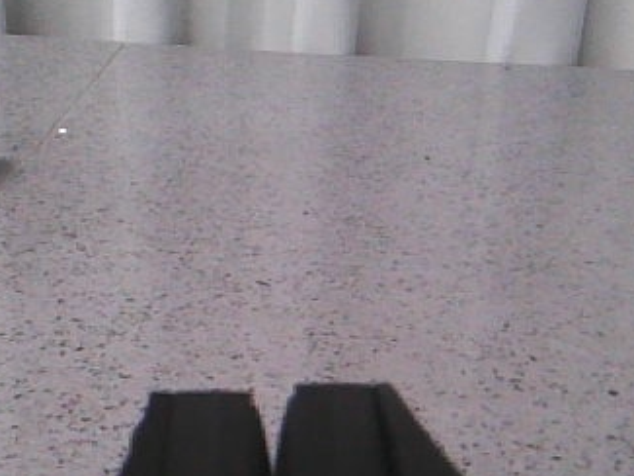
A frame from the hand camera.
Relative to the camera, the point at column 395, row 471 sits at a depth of 0.090 metres.
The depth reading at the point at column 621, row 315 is 0.368 metres.
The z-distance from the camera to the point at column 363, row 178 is 0.474 metres.
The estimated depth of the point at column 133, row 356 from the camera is 0.316 metres.
